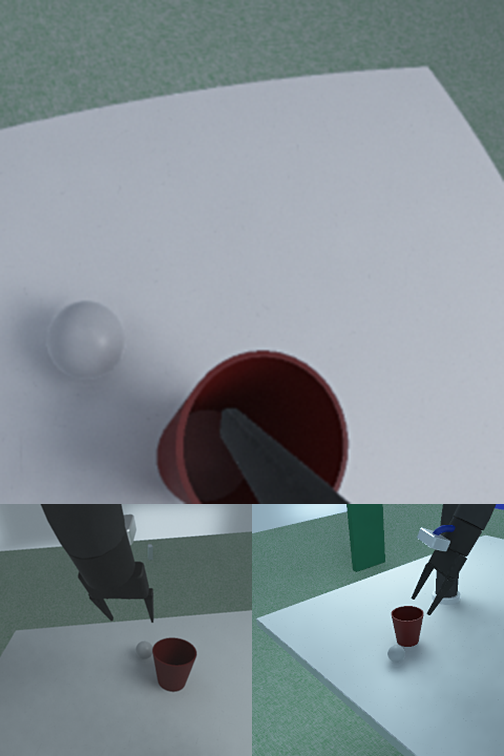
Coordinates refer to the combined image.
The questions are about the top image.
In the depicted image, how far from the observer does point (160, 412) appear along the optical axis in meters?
0.281

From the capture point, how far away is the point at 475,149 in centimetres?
52.5

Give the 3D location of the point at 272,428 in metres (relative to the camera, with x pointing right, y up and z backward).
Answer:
(0.015, -0.094, -0.272)

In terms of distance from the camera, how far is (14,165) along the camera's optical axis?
0.309 m

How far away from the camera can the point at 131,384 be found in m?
0.281

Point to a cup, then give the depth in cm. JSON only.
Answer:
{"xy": [275, 409], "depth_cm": 26.5}

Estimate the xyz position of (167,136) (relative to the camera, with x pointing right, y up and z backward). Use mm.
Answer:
(-59, 84, -366)

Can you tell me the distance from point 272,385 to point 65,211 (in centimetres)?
16.8

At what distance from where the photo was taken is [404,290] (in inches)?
15.54

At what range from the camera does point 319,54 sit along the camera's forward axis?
6.075ft

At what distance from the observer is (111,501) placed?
249 millimetres

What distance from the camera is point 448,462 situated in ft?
1.152
